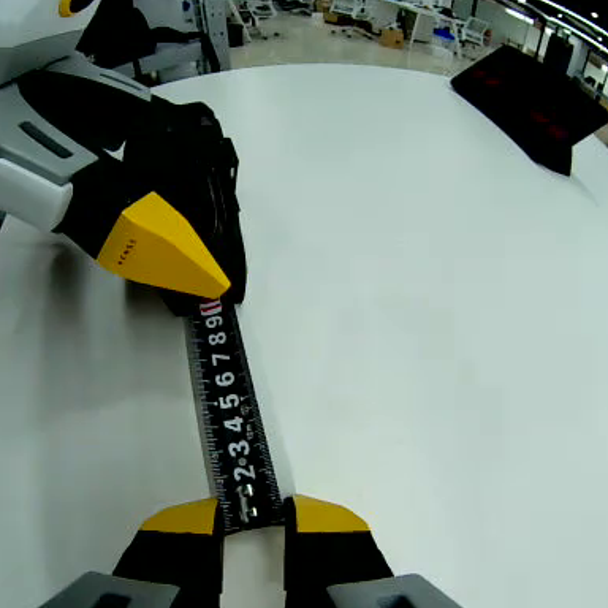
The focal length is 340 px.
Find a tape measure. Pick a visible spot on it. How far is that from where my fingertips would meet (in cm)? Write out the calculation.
Where the fingertips would meet: pixel (265, 485), depth ≈ 12.5 cm
Tape measure: pixel (236, 447), depth ≈ 11.3 cm
Forward = object depth - fingertip depth = 11.3 - 12.5 = -1.2 cm
Right of the fingertips ≈ -1.1 cm
Down from the fingertips ≈ -2.1 cm
Distance = √(forward² + right² + down²) = √((-1.2)² + (-1.1)² + (-2.1)²) = 2.7 cm
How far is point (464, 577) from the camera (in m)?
0.097
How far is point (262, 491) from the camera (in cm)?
10.5
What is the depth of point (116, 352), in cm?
16.5
